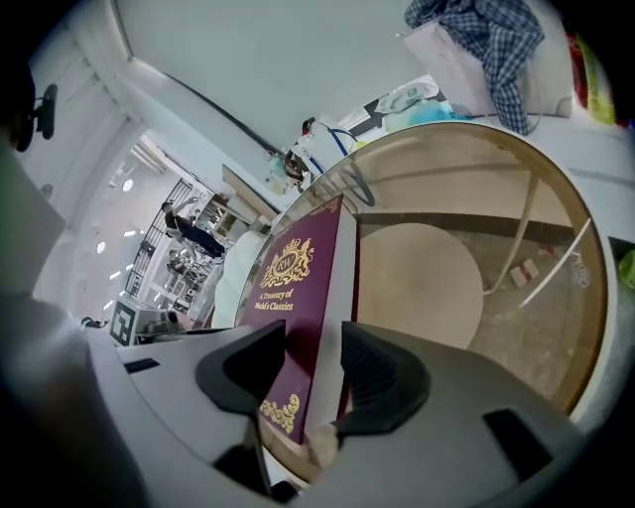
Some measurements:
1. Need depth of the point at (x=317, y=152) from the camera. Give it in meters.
About 0.555 m from the camera.
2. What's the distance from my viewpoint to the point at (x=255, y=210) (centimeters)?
The camera is 217.6 cm from the point at (x=255, y=210).
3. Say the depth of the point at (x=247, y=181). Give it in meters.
Close to 1.321 m.
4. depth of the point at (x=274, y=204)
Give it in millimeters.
It's about 1533 mm away.
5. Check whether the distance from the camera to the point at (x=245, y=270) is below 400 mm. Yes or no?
no
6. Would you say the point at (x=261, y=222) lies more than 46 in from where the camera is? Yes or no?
yes
